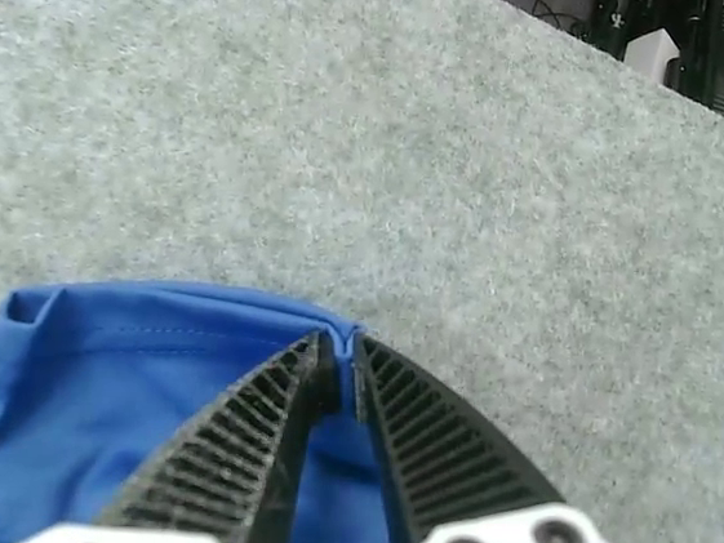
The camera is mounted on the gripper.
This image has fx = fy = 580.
Prompt: Find the distance between the spot at pixel (285, 315) and the camera.
[A] 14.9 cm [B] 28.0 cm
Response: A

Prompt: Compute the depth of the spot at pixel (21, 105) in camera coordinates.
[A] 11.5 cm [B] 17.2 cm [C] 5.2 cm [D] 7.7 cm
Response: B

Prompt: Need depth of the spot at pixel (172, 29) from the camera.
[A] 9.6 cm [B] 18.8 cm [C] 36.9 cm [D] 72.5 cm
Response: B

